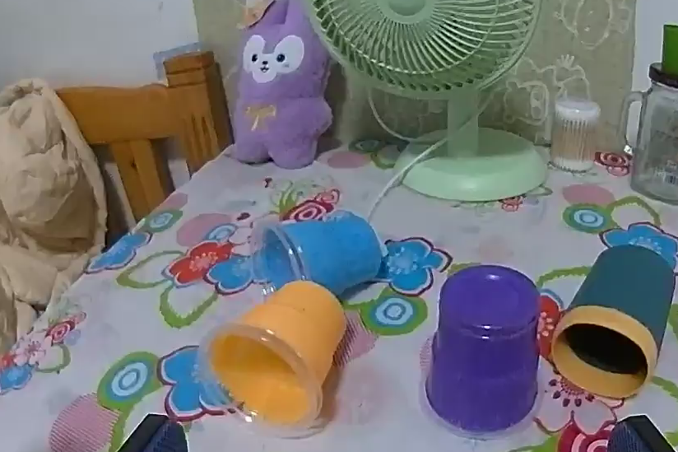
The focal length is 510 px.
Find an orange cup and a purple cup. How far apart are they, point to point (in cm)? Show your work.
Orange cup: pixel (246, 360), depth ≈ 29.4 cm
Purple cup: pixel (480, 386), depth ≈ 26.3 cm
Difference in the image plane ≈ 13.5 cm
Depth difference = 29.4 − 26.3 = 3.1 cm
Total distance = √(difference in the image plane² + depth difference²) = √(13.5² + 3.1²) = 13.9 cm
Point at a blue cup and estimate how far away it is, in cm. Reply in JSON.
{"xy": [333, 252], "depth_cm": 36.2}
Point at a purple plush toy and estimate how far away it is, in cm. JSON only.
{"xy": [283, 111], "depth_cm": 57.9}
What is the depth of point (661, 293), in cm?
30.0
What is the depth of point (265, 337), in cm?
26.2
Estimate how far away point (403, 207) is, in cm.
51.0
